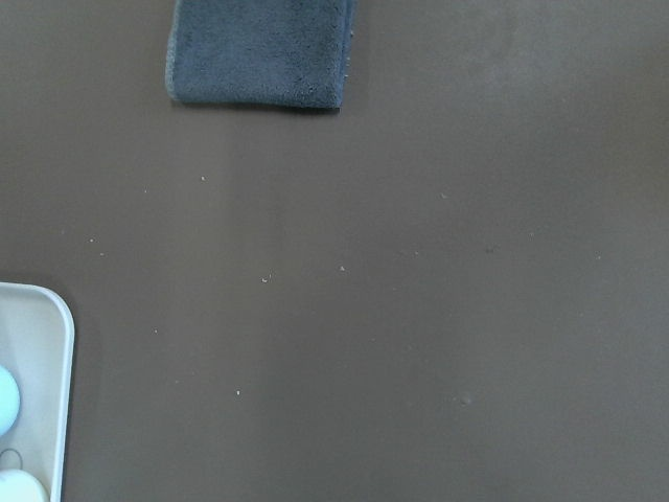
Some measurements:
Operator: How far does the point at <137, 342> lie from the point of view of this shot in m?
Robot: 0.34
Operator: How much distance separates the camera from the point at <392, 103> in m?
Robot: 0.32
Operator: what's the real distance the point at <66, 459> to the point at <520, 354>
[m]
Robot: 0.32
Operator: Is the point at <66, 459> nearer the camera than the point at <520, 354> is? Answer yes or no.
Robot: No
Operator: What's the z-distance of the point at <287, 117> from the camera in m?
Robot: 0.33
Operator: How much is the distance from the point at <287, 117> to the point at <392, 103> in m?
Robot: 0.07
